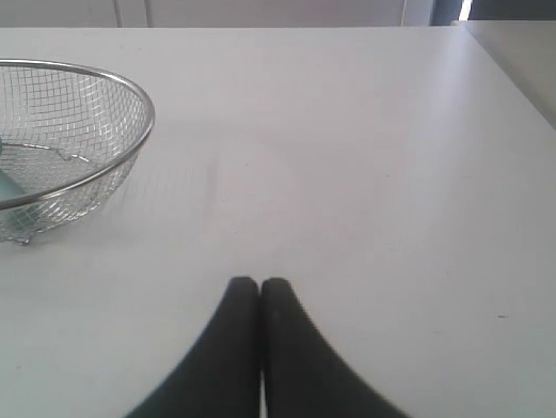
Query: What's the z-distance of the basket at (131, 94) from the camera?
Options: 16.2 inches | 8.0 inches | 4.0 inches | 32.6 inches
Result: 16.2 inches
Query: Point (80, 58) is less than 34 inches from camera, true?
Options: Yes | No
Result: Yes
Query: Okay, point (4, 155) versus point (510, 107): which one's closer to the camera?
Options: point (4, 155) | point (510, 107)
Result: point (4, 155)
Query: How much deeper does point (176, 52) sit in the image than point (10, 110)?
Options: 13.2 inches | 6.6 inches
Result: 6.6 inches
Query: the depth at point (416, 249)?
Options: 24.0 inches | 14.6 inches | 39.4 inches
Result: 14.6 inches
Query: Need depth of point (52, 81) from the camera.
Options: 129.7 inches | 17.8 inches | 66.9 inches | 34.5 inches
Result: 17.8 inches
